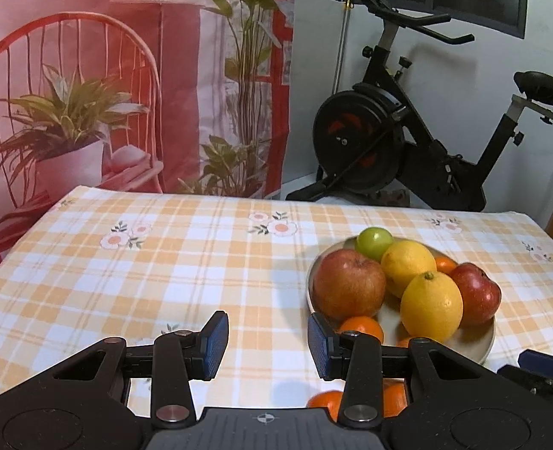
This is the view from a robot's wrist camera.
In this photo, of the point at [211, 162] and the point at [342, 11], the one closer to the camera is the point at [211, 162].
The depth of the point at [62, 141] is forty-five centimetres.
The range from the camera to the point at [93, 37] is forty-one centimetres.
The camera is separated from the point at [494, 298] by twenty-four centimetres.
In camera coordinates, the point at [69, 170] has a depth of forty-eight centimetres.
